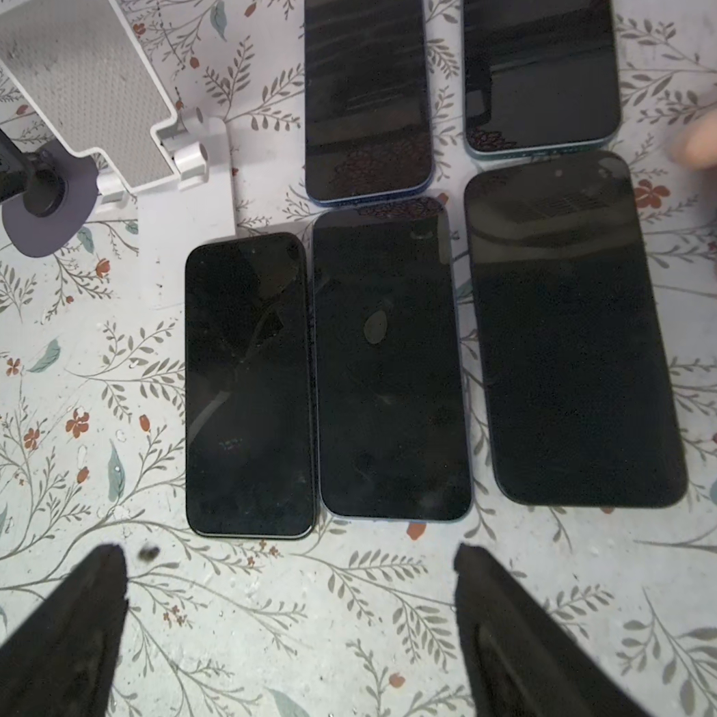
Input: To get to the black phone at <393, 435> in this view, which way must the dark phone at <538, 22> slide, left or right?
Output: left
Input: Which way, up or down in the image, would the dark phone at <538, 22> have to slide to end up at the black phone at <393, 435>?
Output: down
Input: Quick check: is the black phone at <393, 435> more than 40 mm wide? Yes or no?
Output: Yes
